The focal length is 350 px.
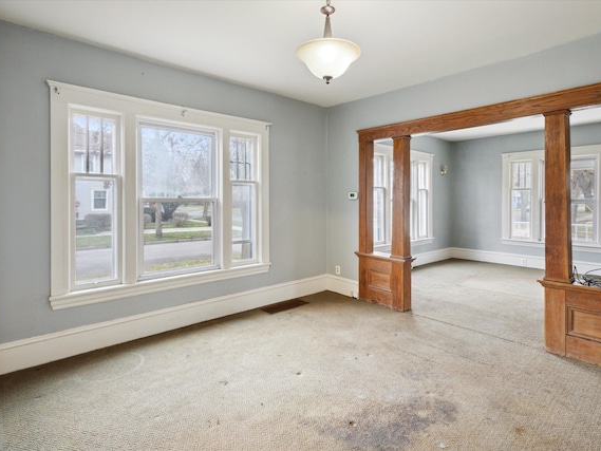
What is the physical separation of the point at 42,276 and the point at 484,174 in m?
7.79

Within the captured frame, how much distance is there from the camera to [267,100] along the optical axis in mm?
4481

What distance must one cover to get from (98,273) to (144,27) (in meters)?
2.18

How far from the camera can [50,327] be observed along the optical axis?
3021 mm

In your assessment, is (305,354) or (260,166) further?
(260,166)

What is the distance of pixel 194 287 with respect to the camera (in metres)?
3.91

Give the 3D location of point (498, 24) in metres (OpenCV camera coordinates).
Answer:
(1.55, -1.57, 2.72)

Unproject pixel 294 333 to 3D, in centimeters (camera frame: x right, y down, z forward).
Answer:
(-6, 109, 359)

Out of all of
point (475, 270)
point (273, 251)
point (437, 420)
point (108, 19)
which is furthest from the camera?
point (475, 270)

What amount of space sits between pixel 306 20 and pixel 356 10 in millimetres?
386

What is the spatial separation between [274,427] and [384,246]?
14.9ft

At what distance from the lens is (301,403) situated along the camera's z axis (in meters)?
2.36

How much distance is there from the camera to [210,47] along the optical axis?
3170mm

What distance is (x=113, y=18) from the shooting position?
2706mm

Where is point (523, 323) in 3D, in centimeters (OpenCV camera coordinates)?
(245, 108, 381)

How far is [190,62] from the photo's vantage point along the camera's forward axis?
3545 mm

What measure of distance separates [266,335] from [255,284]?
100cm

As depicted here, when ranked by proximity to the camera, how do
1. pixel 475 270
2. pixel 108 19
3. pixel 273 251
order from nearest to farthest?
pixel 108 19
pixel 273 251
pixel 475 270

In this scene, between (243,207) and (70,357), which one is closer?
(70,357)

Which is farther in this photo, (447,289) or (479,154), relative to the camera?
(479,154)

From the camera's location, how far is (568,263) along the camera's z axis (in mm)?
2991

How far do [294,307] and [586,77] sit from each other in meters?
3.69

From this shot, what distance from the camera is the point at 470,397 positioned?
2398 millimetres
